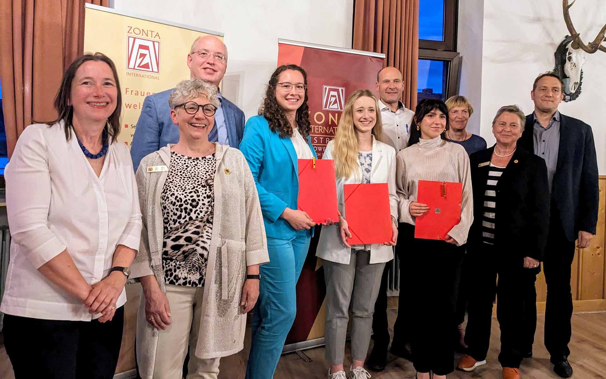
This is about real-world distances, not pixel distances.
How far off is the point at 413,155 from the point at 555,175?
1.14 m

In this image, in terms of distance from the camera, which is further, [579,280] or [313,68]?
[579,280]

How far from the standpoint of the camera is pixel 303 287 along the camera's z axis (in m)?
2.95

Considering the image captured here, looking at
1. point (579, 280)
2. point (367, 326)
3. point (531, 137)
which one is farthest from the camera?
point (579, 280)

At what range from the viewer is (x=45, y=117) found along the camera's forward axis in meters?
2.69

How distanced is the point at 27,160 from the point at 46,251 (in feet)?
0.90

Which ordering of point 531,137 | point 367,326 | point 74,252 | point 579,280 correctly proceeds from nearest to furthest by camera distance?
point 74,252
point 367,326
point 531,137
point 579,280

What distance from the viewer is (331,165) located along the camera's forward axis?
6.91 feet

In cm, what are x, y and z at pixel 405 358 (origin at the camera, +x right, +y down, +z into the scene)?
(71, 117, 279)

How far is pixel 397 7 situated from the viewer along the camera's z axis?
3670mm

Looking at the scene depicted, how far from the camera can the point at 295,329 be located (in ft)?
9.71

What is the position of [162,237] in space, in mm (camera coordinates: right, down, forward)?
(-536, 183, 1546)

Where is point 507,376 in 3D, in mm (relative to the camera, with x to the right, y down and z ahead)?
(1265, 1160, 2506)

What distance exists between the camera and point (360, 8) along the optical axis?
3.54m

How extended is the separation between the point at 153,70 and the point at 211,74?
0.51 m

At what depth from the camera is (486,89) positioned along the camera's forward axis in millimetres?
3996

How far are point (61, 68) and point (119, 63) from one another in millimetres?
543

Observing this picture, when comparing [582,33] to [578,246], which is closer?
[578,246]

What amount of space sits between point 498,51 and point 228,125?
306cm

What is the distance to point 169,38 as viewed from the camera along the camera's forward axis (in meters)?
2.61

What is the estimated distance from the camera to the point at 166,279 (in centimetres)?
155

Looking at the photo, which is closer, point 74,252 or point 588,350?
point 74,252

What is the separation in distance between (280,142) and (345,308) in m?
1.02
